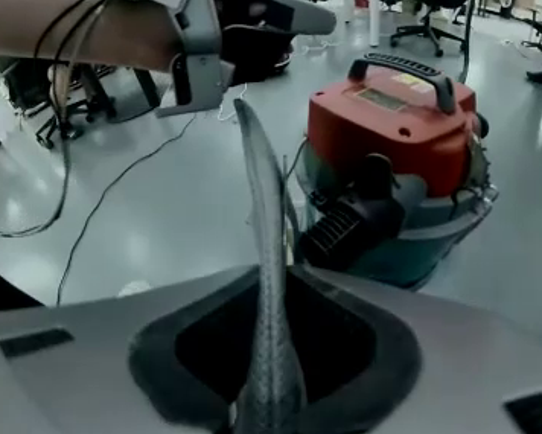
Operator: How much distance separates the camera from the point at (390, 73) in mm? Format: JSON
Robot: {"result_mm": 264}
Operator: What's the camera's distance to the point at (357, 101) in mm? Format: JSON
Robot: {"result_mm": 229}
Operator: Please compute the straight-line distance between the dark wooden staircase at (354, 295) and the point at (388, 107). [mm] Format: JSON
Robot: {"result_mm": null}
Operator: Where in the image do you see the vacuum, and how far from the camera (in mm)? Format: JSON
Robot: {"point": [402, 131], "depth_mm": 194}
